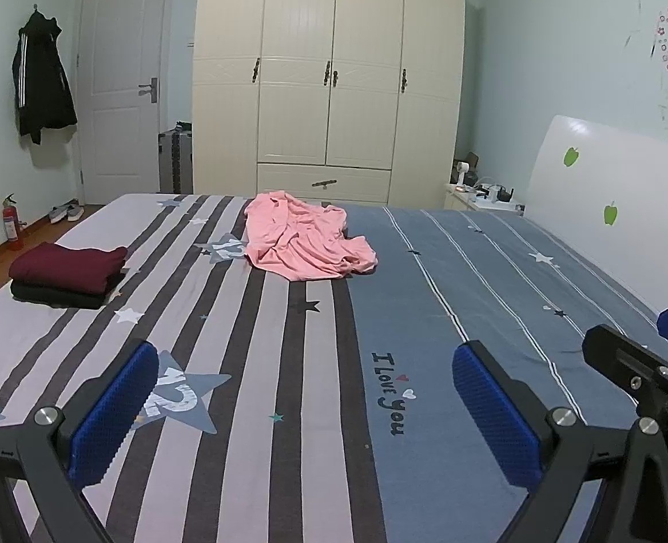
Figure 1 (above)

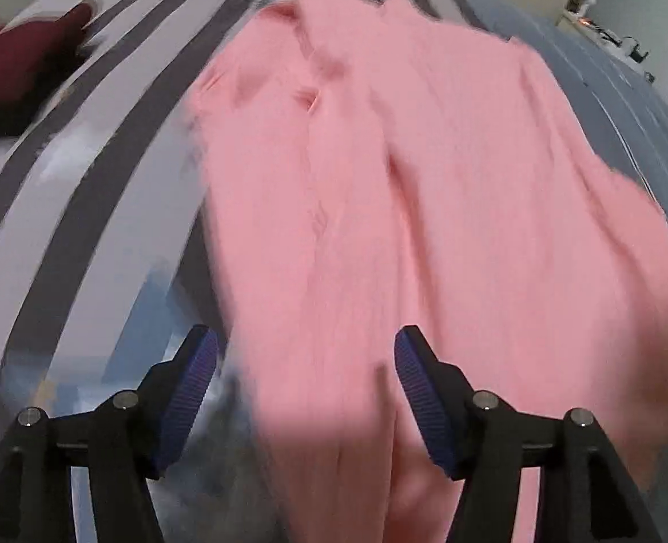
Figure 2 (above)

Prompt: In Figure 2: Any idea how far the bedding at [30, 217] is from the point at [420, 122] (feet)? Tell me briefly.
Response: Somewhere around 1.0ft.

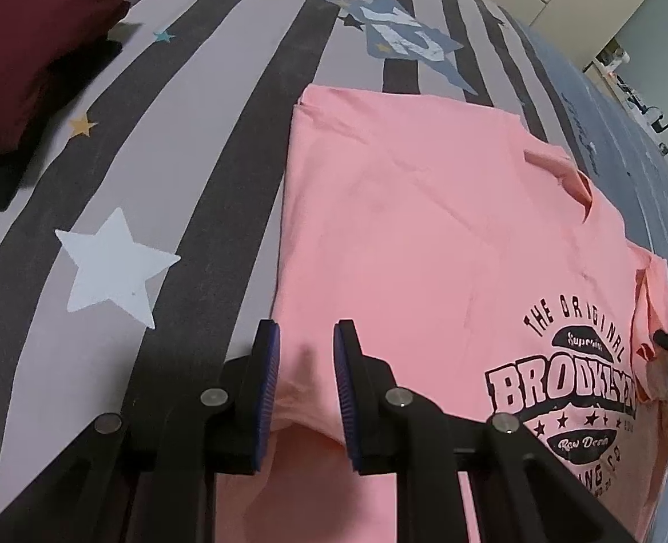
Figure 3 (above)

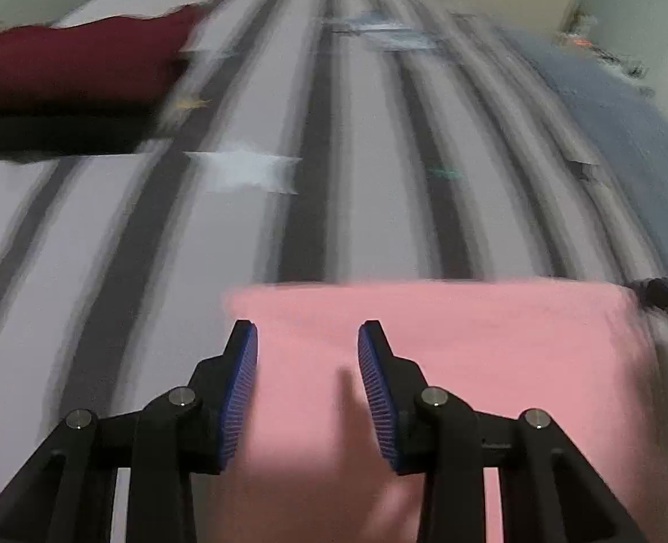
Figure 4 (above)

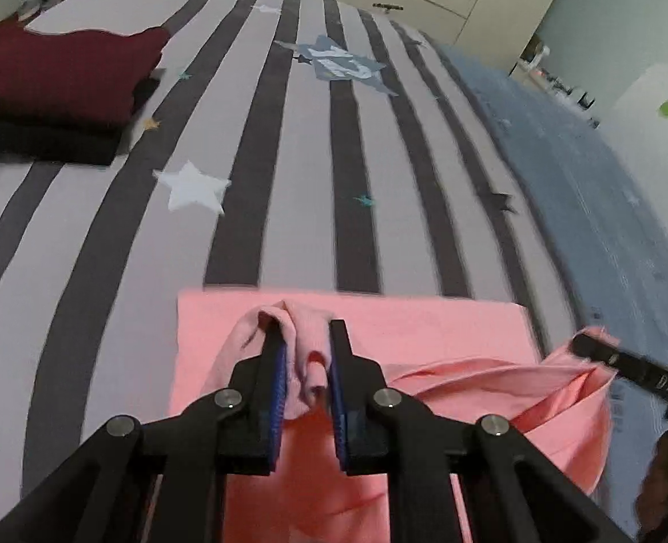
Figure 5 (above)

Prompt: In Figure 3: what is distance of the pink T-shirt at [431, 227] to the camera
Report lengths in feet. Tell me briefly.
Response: Depth: 0.7ft.

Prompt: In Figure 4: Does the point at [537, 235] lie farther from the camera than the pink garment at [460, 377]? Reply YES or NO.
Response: YES.

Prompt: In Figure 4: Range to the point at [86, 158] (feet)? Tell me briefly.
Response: 0.6ft, roughly.

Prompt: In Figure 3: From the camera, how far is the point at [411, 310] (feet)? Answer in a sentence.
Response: The point at [411, 310] sits about 0.6ft away.

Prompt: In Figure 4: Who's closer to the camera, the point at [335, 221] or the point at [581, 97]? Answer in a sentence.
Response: The nearer one is the point at [335, 221].

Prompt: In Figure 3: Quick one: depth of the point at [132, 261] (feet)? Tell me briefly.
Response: Depth: 0.5ft.

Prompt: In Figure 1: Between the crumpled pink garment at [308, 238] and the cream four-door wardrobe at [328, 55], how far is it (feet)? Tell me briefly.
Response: Approximately 4.0ft.

